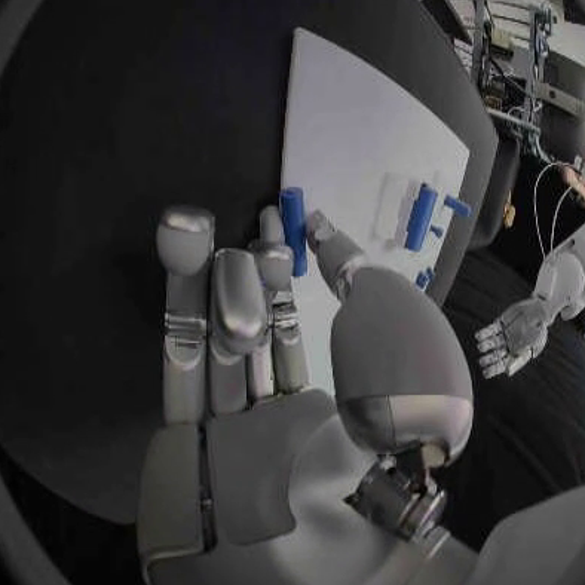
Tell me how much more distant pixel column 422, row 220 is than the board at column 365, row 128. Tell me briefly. Estimated 2.1 inches.
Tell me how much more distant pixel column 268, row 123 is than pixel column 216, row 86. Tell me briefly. Estimated 0.9 inches.
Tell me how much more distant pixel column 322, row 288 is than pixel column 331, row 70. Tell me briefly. Estimated 3.7 inches.
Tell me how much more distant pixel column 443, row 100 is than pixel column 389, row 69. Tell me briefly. Estimated 1.8 inches.
